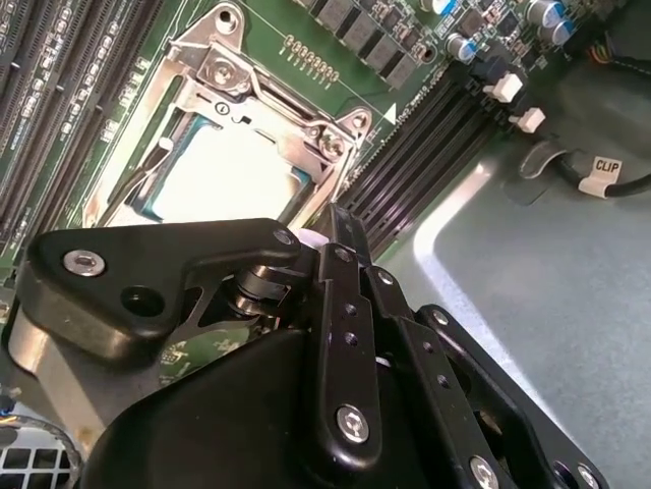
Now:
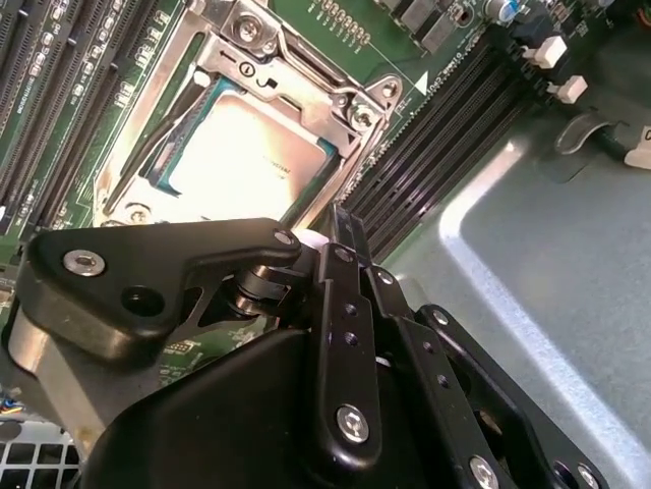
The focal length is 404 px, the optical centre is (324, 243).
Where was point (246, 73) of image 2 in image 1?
[221, 112]
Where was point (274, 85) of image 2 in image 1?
[248, 121]
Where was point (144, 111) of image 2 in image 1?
[129, 146]
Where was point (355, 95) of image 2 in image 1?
[326, 127]
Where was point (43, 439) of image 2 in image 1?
[38, 444]
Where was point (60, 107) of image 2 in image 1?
[50, 143]
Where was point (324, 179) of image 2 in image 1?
[300, 204]
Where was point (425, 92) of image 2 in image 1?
[394, 121]
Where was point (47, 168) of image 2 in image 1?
[39, 197]
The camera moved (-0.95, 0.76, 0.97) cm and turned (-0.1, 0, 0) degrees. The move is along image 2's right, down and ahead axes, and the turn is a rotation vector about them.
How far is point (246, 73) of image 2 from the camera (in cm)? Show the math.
In image 1: (221, 112)
Lens distortion: small
With the camera's turn undone = (221, 112) rotated by (0.1, 0, 0) degrees = (221, 111)
Parallax in y = 111 - 73 = 38 px
Pixels from centre = 111 - 243 = -132 px
Depth = (focal length · move down - pixels from centre · move ahead) / parallax = (404 · 0.76 - (-132) · 0.97) / 38 = (307.04 - (-128.04)) / 38 = 435.08 / 38 = 11.4 cm
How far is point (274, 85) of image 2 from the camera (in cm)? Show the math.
In image 1: (248, 121)
Lens distortion: small
With the camera's turn undone = (248, 121) rotated by (0.1, 0, 0) degrees = (248, 120)
Parallax in y = 120 - 85 = 35 px
Pixels from centre = 120 - 243 = -123 px
Depth = (focal length · move down - pixels from centre · move ahead) / parallax = (404 · 0.76 - (-123) · 0.97) / 35 = (307.04 - (-119.31)) / 35 = 426.35 / 35 = 12.2 cm
